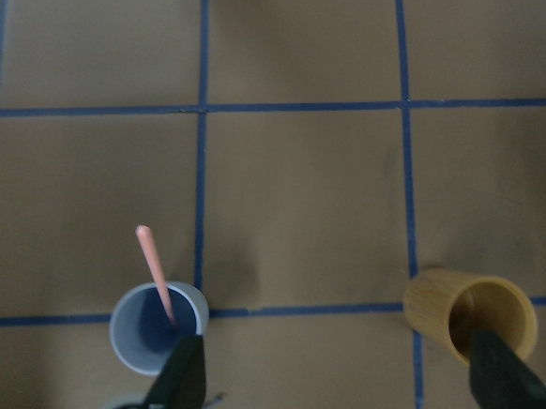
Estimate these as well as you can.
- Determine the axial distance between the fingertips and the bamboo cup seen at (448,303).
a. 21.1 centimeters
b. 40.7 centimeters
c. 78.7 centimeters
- a. 21.1 centimeters
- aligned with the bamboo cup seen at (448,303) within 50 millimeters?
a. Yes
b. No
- b. No
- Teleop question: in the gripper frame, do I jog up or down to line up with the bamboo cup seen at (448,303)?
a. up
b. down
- b. down
